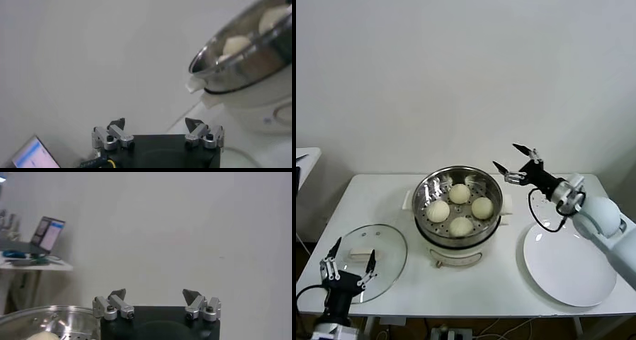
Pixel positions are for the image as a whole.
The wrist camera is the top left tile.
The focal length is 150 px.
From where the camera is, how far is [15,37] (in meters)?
0.71

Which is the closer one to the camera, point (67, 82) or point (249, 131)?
point (249, 131)

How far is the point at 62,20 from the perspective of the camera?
2.247 feet

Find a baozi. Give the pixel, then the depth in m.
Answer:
(237,45), 0.403 m

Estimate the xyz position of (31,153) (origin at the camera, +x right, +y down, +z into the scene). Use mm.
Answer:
(-563, 329, 722)

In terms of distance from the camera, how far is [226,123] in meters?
0.48

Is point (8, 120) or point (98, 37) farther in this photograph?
point (8, 120)

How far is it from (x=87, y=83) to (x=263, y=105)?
696 millimetres

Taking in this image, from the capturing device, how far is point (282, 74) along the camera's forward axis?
25.2 centimetres

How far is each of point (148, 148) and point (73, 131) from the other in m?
0.78

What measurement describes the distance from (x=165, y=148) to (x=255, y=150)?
0.31 meters

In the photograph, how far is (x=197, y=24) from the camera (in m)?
0.67

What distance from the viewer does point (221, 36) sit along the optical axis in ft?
1.61

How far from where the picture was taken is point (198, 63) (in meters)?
0.47

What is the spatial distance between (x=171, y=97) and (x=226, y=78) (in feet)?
1.47

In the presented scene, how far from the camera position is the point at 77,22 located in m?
0.69

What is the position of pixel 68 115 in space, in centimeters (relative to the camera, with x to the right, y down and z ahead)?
(-41.2, 15.8, 77.8)

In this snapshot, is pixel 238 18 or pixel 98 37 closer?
pixel 238 18
